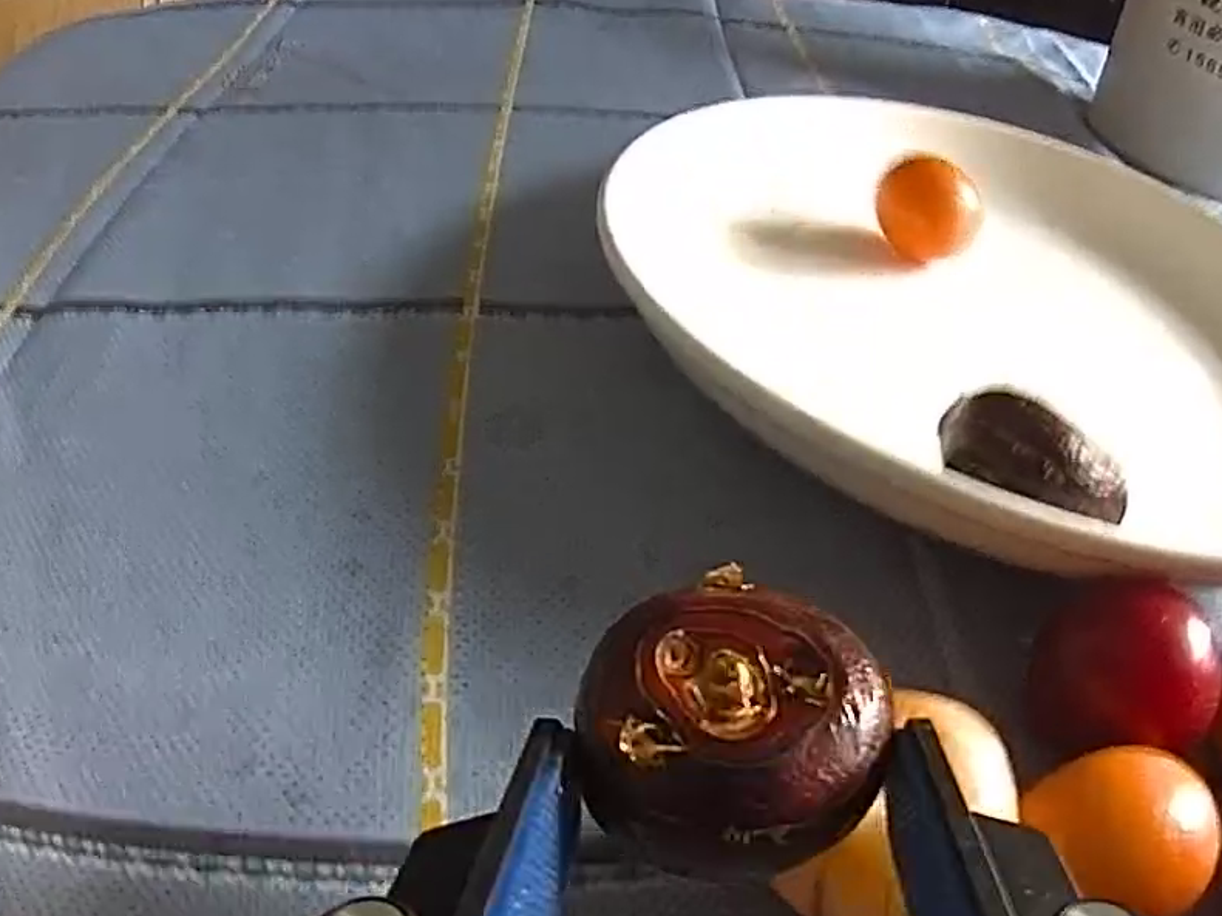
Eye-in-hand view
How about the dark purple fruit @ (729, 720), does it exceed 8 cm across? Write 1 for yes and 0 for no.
0

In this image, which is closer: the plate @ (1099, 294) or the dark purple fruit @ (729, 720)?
The dark purple fruit is closer to the camera.

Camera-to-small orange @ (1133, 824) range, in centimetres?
The camera is 14.0 cm from the small orange @ (1133, 824).

